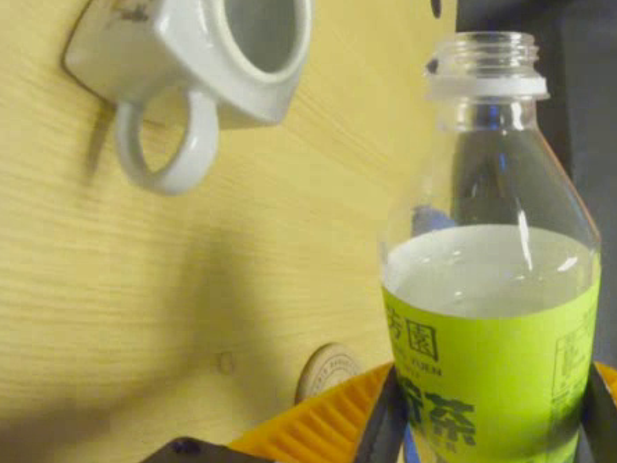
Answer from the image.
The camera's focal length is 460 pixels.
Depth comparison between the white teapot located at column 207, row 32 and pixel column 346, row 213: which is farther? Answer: pixel column 346, row 213
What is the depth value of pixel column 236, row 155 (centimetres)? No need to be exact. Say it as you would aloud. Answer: twenty-six centimetres
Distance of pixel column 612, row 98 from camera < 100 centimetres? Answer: yes
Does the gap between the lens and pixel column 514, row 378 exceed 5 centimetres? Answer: yes
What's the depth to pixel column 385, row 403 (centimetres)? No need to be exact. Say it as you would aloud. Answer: twelve centimetres
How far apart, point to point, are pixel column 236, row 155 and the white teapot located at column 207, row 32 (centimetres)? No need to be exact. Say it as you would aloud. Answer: fifteen centimetres
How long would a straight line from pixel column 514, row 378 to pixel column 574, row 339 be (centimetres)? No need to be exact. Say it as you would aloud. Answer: two centimetres
